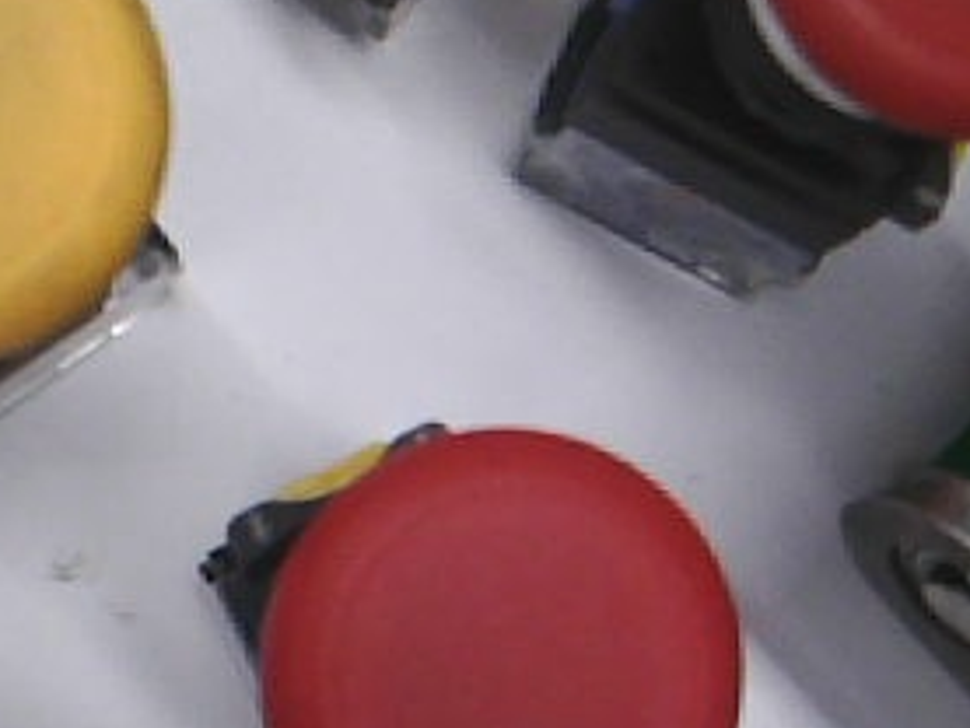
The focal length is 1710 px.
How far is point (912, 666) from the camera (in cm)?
21.8
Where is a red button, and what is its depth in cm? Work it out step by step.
Pixel: (499, 631)
Endpoints: (264, 677), (740, 677)
Apparent span = 740 - 264 = 476 px
Physical span ≈ 3.7 cm
Depth = focal length · physical span / apparent span = 1710 · 3.7 / 476 = 13.3 cm
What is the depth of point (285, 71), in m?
0.205
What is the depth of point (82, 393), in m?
0.200
